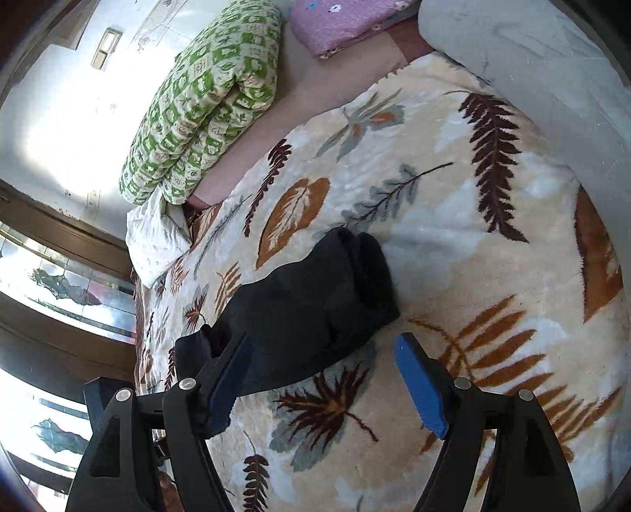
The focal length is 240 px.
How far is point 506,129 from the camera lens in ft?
0.534

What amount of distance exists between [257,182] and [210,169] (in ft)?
0.513

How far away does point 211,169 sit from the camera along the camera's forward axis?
0.523 metres

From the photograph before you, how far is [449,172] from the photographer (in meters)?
0.201

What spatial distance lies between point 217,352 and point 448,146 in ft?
1.289

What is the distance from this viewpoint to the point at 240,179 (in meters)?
0.554

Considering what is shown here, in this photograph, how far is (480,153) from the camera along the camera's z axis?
0.181m

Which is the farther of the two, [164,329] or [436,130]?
[164,329]

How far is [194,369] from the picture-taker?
326mm

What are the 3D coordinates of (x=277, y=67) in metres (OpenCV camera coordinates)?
(-0.082, -0.370, 0.321)

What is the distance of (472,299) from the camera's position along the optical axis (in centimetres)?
15.7

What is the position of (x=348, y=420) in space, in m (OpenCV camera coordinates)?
(0.024, 0.134, 0.186)

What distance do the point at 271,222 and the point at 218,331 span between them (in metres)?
0.191

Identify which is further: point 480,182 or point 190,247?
point 190,247

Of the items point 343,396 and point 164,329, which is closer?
point 343,396

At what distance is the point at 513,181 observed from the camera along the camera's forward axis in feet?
0.505

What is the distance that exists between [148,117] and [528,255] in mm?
604

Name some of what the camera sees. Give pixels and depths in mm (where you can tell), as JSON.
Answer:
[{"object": "leaf-patterned blanket", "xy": [453, 220], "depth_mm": 186}, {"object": "purple cushion", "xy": [343, 19]}]
